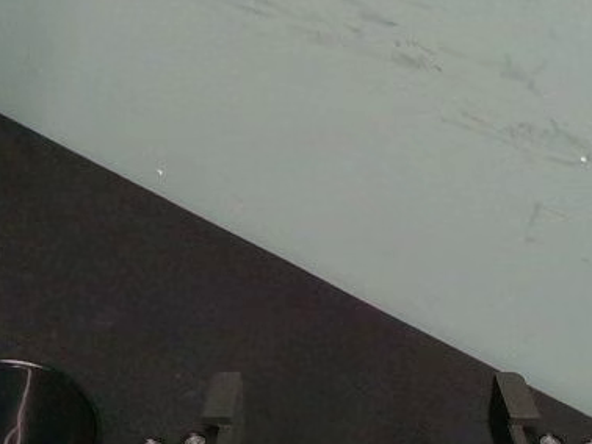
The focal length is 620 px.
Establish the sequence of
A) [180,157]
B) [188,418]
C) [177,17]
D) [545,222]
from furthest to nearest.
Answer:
[180,157] → [177,17] → [545,222] → [188,418]

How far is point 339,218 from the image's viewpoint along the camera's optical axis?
0.436 m

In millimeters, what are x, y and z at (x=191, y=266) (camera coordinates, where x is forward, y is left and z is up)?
(410, 67, -29)

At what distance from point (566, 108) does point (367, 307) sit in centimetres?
18.5

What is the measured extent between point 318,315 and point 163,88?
0.198 metres

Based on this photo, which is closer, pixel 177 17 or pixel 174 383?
pixel 174 383

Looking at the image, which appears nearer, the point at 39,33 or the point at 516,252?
the point at 516,252

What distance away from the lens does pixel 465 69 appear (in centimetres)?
36.7

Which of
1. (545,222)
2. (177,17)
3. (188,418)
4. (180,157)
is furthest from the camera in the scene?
(180,157)

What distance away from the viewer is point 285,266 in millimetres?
442

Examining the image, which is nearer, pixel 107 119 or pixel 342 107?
pixel 342 107

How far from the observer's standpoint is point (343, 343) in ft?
1.281

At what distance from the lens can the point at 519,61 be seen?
0.354m

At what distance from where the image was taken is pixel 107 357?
32.3cm

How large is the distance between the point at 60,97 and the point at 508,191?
13.49 inches

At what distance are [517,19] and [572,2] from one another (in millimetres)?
31

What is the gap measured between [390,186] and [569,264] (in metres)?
0.127

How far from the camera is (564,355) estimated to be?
41.0 cm

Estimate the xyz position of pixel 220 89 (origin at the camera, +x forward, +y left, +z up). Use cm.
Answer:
(43.5, 5.2, 9.3)

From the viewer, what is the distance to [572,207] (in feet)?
1.224

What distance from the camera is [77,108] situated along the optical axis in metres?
0.487

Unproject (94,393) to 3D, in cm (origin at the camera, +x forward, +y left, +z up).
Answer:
(30.2, 9.5, -8.1)
